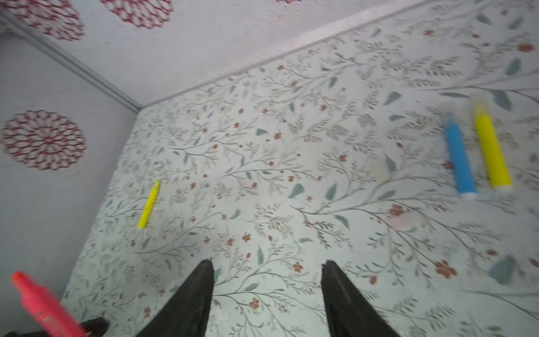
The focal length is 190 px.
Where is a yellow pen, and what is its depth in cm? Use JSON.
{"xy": [150, 201], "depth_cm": 48.9}
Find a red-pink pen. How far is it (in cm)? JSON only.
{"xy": [57, 321], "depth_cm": 17.4}
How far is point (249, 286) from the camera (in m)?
0.31
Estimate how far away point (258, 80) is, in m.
0.51
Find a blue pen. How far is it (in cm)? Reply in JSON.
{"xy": [463, 172], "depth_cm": 23.9}
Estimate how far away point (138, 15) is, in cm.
48.7
